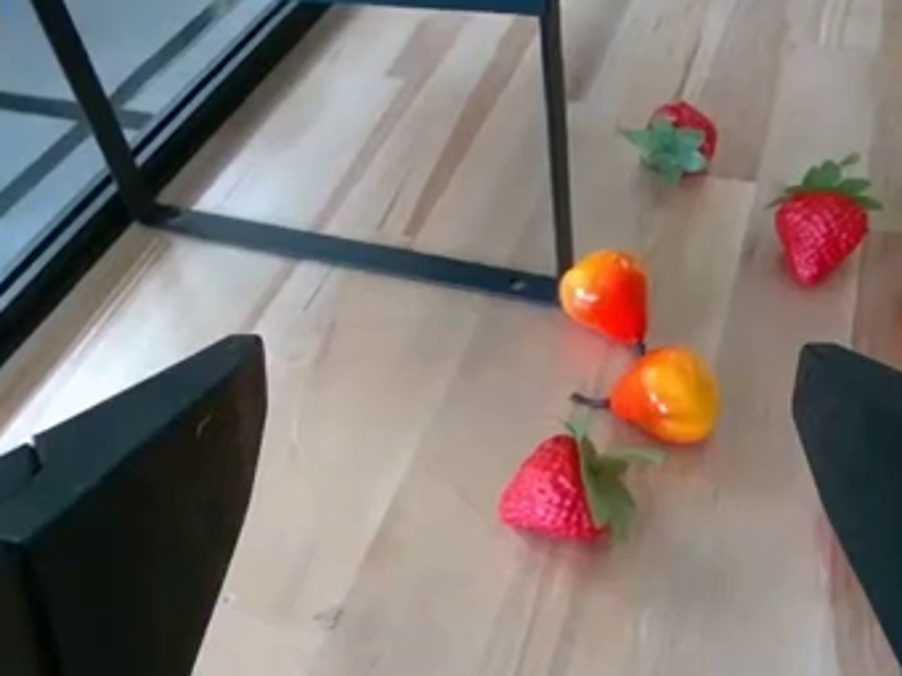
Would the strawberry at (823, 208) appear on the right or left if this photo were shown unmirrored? right
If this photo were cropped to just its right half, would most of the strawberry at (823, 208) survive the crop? yes
